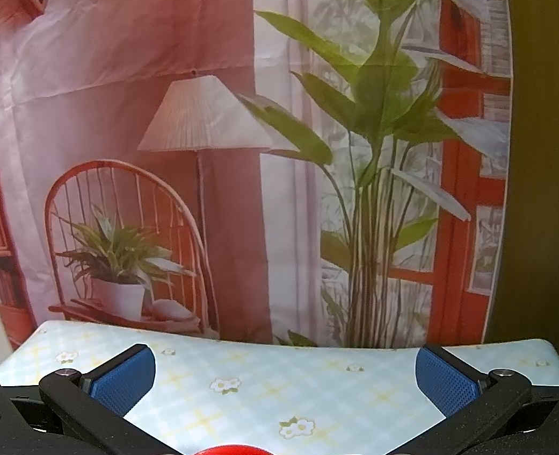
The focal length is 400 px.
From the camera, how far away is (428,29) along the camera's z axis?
1.669 ft

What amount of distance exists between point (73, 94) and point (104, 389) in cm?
75.2

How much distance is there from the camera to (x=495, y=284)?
0.598 metres

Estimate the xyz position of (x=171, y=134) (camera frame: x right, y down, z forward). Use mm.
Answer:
(-184, -160, 657)

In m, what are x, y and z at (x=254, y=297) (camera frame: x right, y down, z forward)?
(-0.046, 0.128, 0.726)

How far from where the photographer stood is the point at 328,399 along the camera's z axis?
1.697 feet

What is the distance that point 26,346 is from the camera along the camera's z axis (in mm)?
653

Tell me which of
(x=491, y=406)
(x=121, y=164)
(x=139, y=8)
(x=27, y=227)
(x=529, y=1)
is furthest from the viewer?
(x=27, y=227)

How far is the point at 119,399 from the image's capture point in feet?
0.325

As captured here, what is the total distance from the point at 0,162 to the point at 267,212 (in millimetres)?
668

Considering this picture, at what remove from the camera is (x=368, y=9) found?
0.524m

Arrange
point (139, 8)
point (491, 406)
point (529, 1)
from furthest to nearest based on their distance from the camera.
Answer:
point (139, 8)
point (529, 1)
point (491, 406)

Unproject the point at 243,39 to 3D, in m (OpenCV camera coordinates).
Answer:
(-0.057, -0.294, 0.579)

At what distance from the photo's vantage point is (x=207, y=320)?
0.771 meters

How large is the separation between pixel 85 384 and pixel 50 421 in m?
0.014

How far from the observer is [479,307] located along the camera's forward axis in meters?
0.615

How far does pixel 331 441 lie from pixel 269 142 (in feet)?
1.453

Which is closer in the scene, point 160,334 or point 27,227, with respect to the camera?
point 160,334

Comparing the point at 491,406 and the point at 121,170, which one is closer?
the point at 491,406

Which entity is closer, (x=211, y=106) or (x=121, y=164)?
(x=211, y=106)

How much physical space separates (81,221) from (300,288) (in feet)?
1.551

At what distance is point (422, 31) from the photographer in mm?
511

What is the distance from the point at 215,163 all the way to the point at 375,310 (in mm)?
367
